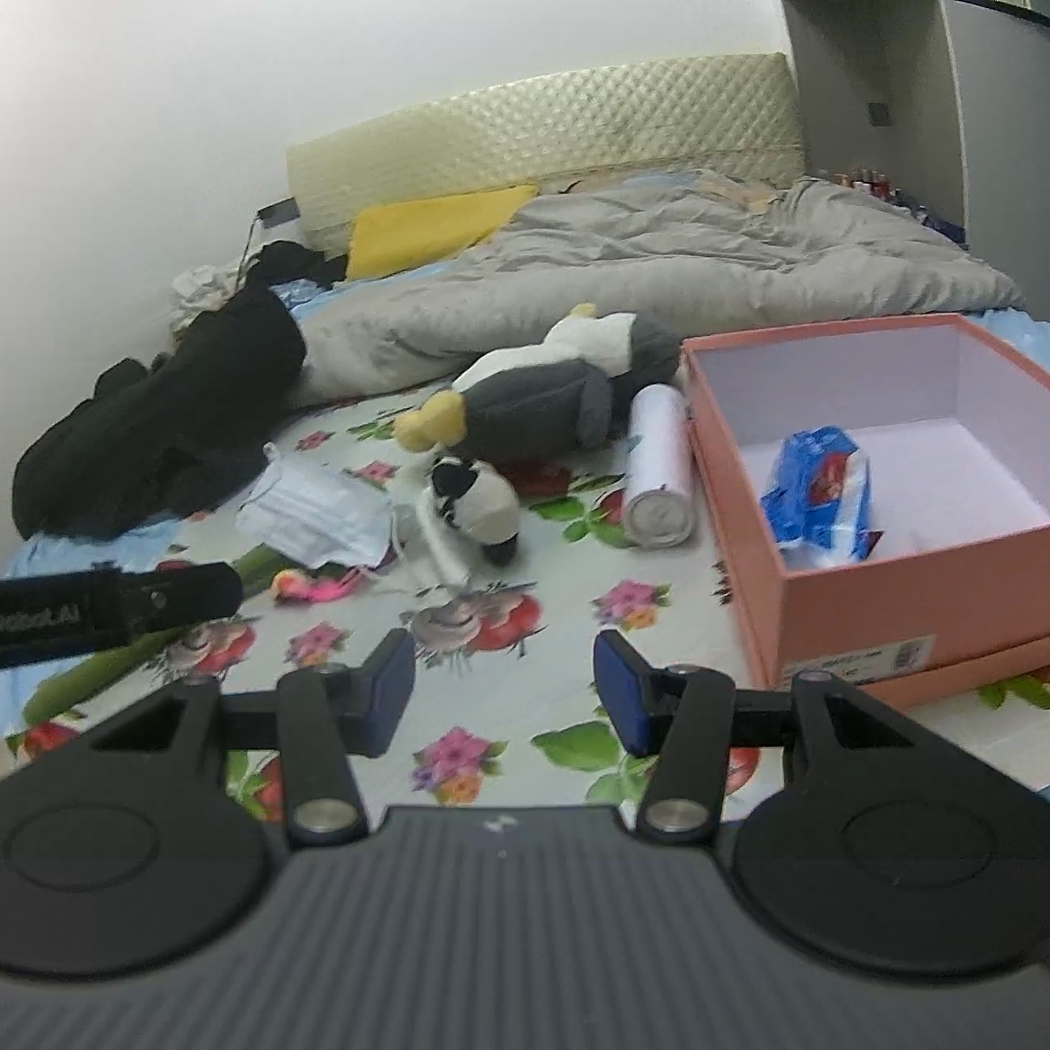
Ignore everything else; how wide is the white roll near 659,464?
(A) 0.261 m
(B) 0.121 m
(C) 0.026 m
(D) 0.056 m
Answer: (D)
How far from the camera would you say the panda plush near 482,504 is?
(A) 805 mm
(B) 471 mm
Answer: (B)
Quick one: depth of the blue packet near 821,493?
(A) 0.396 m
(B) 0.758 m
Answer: (A)
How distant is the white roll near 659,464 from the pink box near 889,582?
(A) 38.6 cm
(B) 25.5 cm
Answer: (B)
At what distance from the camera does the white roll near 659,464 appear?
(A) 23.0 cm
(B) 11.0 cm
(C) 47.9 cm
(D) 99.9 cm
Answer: (C)
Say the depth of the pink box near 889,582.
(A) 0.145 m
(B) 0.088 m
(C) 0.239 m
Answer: (C)
